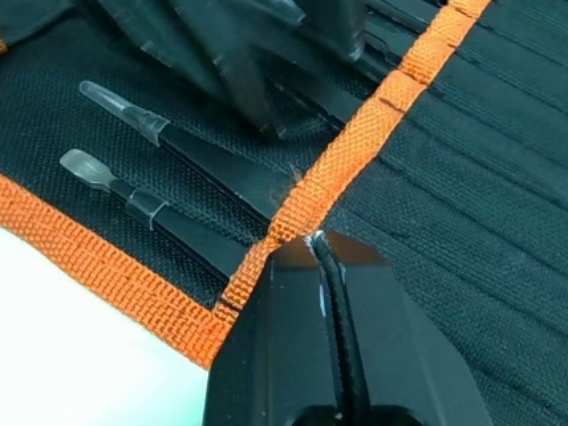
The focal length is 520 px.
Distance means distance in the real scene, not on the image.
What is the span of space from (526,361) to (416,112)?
6.4cm

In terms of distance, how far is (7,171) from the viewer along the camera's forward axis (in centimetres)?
11.5

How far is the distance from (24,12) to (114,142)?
48 mm

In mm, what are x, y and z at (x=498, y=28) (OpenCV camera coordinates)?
(62, -53, 151)

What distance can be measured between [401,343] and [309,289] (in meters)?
0.015

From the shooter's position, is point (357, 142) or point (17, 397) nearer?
point (17, 397)

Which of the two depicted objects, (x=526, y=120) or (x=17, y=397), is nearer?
(x=17, y=397)

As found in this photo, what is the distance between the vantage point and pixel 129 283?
10.6 cm

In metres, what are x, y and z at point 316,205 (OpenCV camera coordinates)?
(0.007, -0.002, 0.116)

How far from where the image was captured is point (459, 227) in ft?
0.380

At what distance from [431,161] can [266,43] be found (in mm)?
54

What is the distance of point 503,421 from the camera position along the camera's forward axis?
0.096 m

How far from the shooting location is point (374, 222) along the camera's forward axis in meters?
0.116

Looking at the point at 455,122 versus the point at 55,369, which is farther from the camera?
the point at 455,122

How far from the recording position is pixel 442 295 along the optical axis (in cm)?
10.7

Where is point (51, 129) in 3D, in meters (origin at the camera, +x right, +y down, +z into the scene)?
(-0.056, -0.020, 0.122)

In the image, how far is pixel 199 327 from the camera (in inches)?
4.05

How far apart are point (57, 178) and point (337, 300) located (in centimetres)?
7.6

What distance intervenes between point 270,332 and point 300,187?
0.056m

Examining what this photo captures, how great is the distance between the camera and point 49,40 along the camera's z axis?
0.133 metres

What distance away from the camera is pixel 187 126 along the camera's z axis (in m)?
0.125
